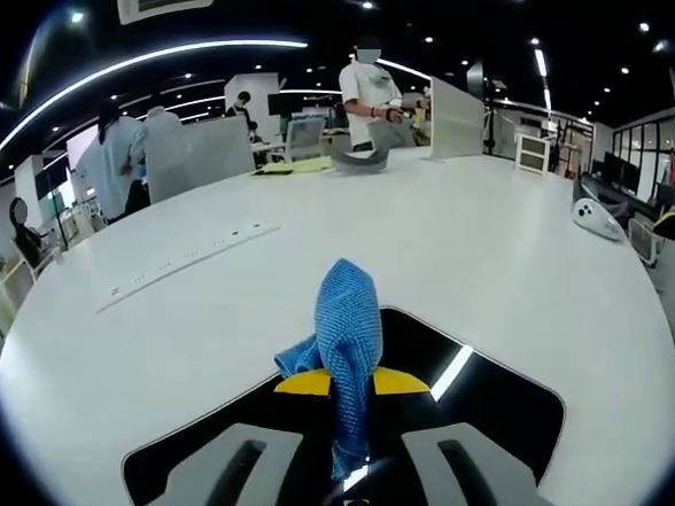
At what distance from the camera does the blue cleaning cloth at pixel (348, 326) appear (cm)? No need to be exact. 11cm
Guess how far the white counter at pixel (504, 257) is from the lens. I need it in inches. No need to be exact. 9in
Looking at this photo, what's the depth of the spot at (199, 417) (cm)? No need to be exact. 10cm
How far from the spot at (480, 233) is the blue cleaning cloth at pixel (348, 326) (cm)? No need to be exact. 27cm
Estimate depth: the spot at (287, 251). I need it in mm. 274mm
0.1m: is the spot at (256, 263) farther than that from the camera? yep
